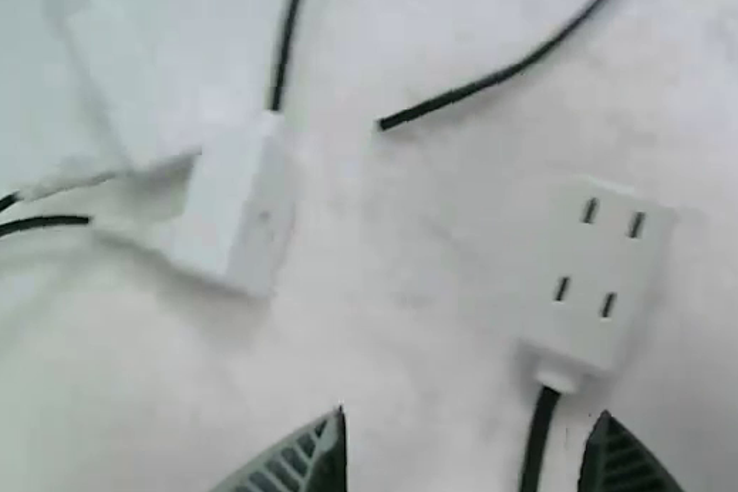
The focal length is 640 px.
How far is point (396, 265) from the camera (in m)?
0.180
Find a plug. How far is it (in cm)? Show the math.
Position in the image: (603, 239)
Edges: (550, 385), (621, 190)
Size in the image = √((621 - 550)² + (385 - 190)²) = 208 px
True size ≈ 5.2 cm
Depth = focal length · true size / size in the image = 640 · 5.2 / 208 = 16.0 cm
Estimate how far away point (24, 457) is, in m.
0.207
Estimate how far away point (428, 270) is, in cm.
17.8
